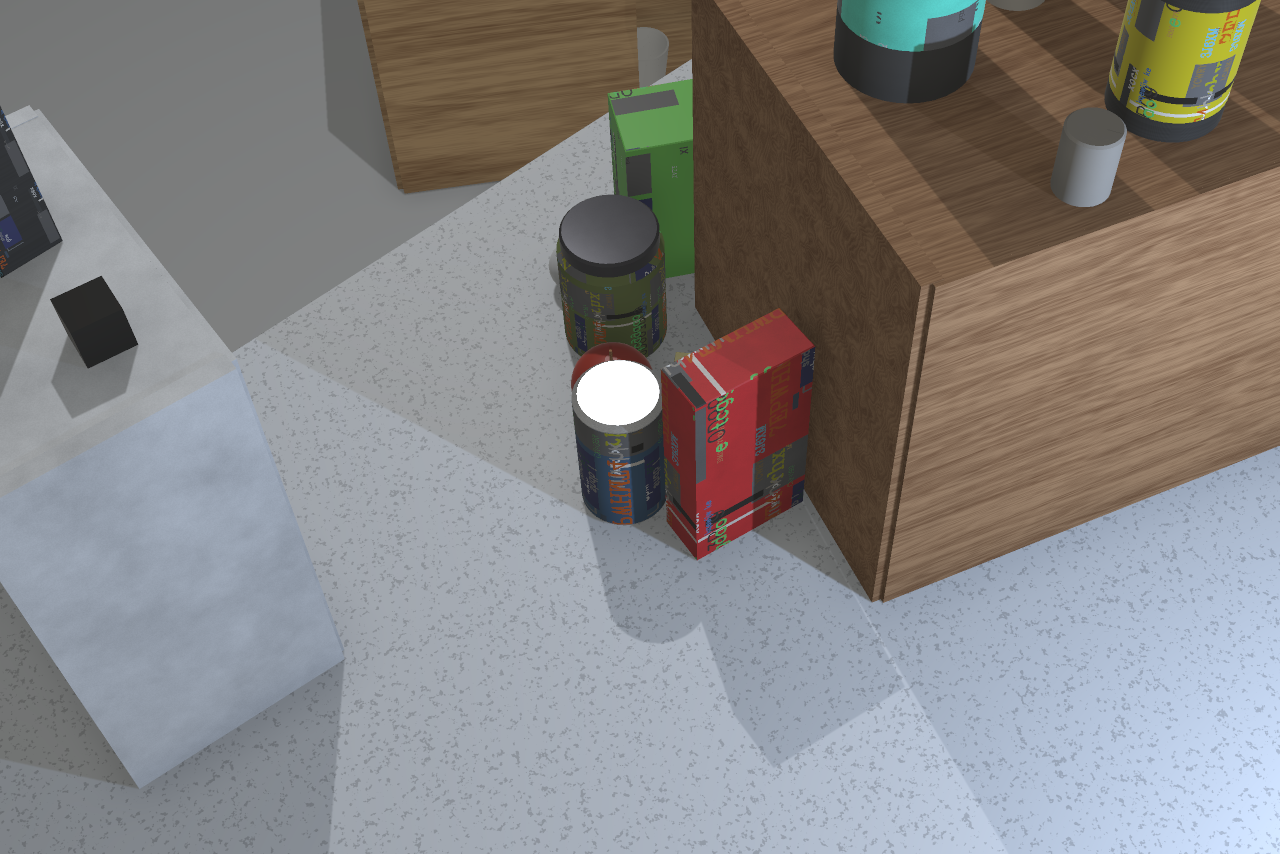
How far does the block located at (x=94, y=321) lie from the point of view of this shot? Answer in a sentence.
I'd estimate 85.9 cm.
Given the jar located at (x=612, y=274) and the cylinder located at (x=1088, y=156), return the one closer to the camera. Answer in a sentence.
The cylinder is closest.
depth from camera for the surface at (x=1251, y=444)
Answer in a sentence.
That's 119.5 cm.
